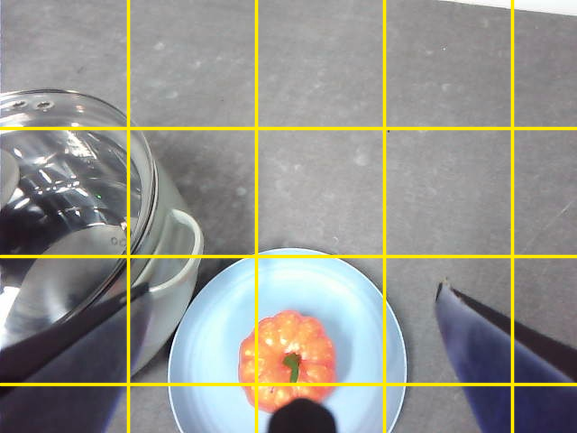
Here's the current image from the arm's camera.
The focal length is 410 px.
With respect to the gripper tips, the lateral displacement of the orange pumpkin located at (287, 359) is 0.006 m left.
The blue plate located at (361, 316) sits 0.254 m from the gripper's fingertips.
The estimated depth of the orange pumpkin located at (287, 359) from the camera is 0.303 m.
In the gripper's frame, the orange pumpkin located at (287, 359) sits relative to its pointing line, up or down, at 0.137 m down.
